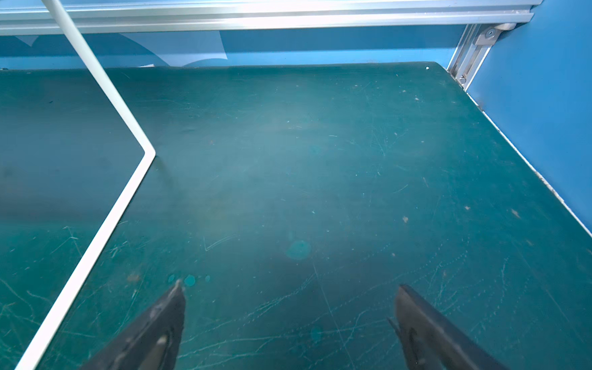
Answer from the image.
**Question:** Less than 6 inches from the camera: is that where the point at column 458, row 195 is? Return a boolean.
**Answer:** False

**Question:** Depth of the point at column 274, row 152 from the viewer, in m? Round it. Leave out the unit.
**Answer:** 0.26

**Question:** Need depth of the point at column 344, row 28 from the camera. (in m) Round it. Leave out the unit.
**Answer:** 0.36

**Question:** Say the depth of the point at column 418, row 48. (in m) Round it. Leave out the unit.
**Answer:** 0.39

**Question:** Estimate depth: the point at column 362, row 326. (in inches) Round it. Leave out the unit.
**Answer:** 6

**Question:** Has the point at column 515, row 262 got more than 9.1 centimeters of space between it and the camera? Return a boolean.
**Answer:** True

